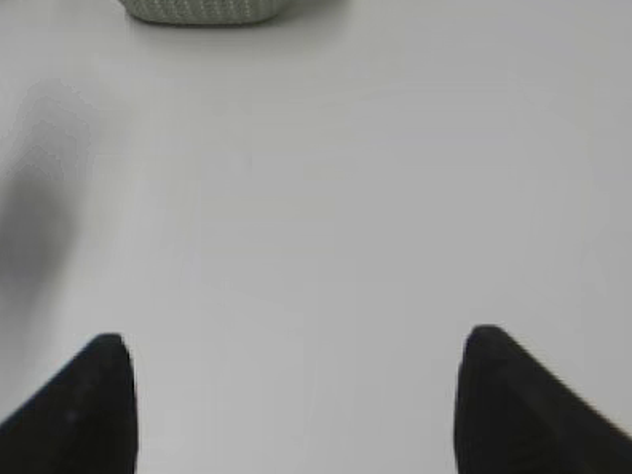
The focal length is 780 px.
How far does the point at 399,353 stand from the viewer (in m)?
0.369

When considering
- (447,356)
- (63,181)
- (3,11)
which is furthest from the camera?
(3,11)

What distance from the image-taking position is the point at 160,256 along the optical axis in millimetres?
413

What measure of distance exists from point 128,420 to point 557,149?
372mm

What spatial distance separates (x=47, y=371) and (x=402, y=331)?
17.2 cm

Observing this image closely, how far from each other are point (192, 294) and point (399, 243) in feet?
0.361

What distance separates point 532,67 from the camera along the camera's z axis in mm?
481

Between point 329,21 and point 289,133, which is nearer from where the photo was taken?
point 289,133

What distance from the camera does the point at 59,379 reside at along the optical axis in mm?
101

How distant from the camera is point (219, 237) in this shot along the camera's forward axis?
0.418 meters

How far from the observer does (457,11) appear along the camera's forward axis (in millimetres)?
518

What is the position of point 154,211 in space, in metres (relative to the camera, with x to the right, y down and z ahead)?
(-0.090, -0.014, 0.432)

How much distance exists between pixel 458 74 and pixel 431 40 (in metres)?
0.035

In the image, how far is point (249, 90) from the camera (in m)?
0.487

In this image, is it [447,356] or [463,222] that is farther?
[463,222]

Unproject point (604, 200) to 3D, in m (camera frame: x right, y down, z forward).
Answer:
(0.152, -0.019, 0.417)

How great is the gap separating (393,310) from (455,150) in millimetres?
112

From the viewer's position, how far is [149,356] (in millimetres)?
378

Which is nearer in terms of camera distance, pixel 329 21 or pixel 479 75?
pixel 479 75

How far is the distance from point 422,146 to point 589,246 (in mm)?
108

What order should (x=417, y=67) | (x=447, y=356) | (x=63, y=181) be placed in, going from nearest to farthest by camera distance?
1. (x=447, y=356)
2. (x=63, y=181)
3. (x=417, y=67)

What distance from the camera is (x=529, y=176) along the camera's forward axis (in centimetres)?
42.9

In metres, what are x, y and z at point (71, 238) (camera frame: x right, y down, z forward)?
(-0.133, 0.001, 0.425)
